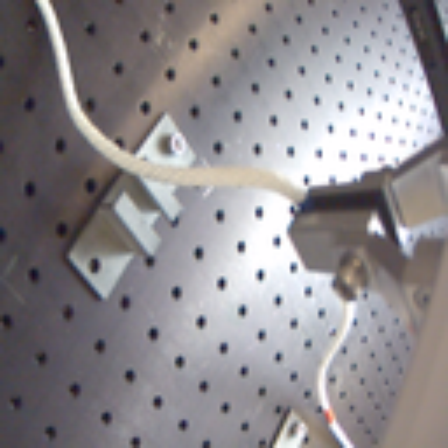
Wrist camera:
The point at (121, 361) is 0.0 centimeters above the table.
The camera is 20.5 centimeters above the table.
